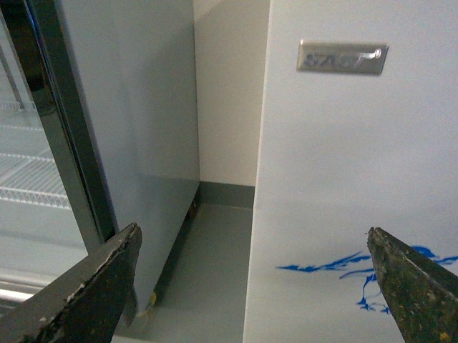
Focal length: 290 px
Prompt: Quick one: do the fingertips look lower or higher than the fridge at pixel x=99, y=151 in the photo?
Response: Lower

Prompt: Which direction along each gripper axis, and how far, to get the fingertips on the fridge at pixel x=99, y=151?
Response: 0.190 metres to the left, 0.101 metres down and 0.285 metres forward

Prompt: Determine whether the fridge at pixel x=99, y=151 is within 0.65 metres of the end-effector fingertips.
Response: Yes

